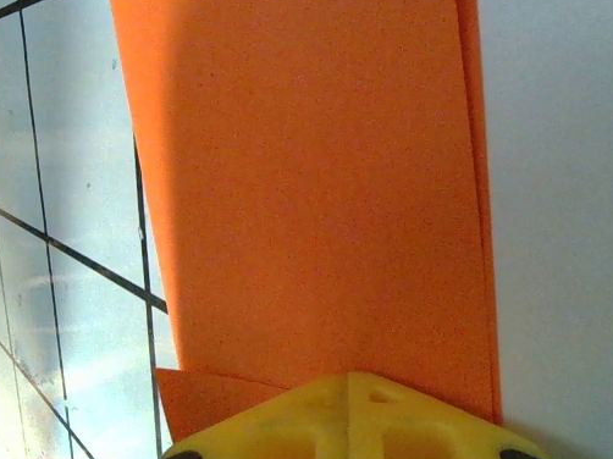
Straight-line distance, the spot at pixel (x=435, y=138) to the paper at (x=313, y=167)? 1.1 inches
what is distance of the paper at (x=313, y=167) to the camera 3.6 inches
In this picture, how far from the camera is the spot at pixel (x=55, y=296)? 9.1 inches
What's the depth to the spot at pixel (x=418, y=26)? 2.8 inches
I'm trying to tell which is farther from the camera, the spot at pixel (x=72, y=244) or the spot at pixel (x=397, y=368). the spot at pixel (x=72, y=244)
